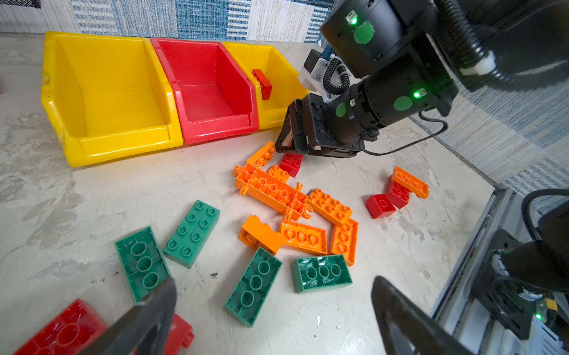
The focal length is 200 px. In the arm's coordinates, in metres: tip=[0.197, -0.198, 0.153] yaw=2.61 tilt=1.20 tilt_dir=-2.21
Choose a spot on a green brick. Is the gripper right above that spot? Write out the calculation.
Green brick: at (246, 301)
Where the gripper would land: (235, 322)
Offset right in the picture ≈ 0.008 m
Offset up in the picture ≈ 0.016 m
Picture right, in the arm's axes = (cos(yaw), sin(yaw)) = (cos(2.61), sin(2.61)) = (-0.862, 0.507)
Picture up, in the arm's axes = (-sin(yaw), cos(yaw)) = (-0.507, -0.862)
Move = offset right · picture right + offset up · picture up = 0.008 · (-0.862, 0.507) + 0.016 · (-0.507, -0.862) = (-0.015, -0.010) m
New position = tip + move = (0.197, -0.198) + (-0.015, -0.010) = (0.182, -0.208) m
Length of the move = √((-0.015)² + (-0.010)²) = 0.018 m
Lined up (within 0.02 m)? 0.018 < 0.02, so yes
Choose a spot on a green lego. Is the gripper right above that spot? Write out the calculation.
Green lego: at (141, 256)
Where the gripper would land: (235, 322)
Offset right in the picture ≈ -0.097 m
Offset up in the picture ≈ 0.046 m
Picture right, in the arm's axes = (cos(yaw), sin(yaw)) = (cos(2.61), sin(2.61)) = (-0.862, 0.507)
Picture up, in the arm's axes = (-sin(yaw), cos(yaw)) = (-0.507, -0.862)
Move = offset right · picture right + offset up · picture up = -0.097 · (-0.862, 0.507) + 0.046 · (-0.507, -0.862) = (0.060, -0.089) m
New position = tip + move = (0.197, -0.198) + (0.060, -0.089) = (0.257, -0.287) m
Length of the move = √(0.060² + (-0.089)²) = 0.107 m
Lined up (within 0.02 m)? 0.107 ≥ 0.02, so no
